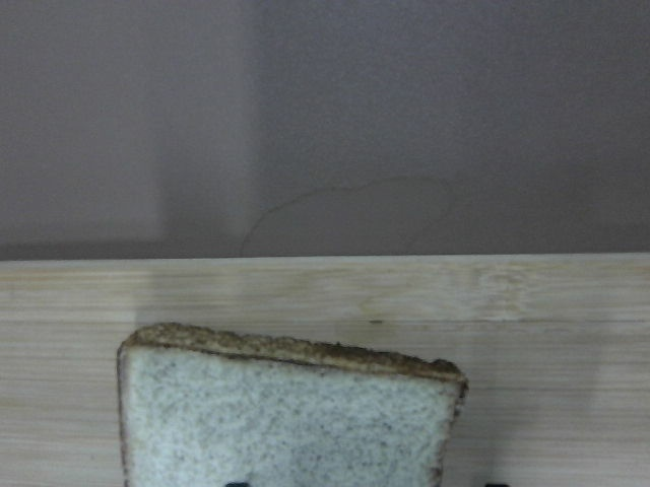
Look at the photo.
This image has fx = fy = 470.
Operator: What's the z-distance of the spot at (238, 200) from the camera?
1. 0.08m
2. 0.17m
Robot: 2
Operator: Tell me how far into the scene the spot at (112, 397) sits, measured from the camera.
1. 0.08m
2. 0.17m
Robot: 2
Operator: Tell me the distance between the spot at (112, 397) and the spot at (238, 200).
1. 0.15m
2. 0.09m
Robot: 2
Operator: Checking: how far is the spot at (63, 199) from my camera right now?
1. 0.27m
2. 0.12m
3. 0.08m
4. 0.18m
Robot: 4
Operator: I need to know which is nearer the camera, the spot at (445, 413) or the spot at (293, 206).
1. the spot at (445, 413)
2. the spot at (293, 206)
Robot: 1
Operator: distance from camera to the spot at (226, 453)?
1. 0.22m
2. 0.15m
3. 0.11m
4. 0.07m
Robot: 2
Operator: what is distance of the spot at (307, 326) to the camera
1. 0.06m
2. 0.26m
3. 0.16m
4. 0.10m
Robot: 3
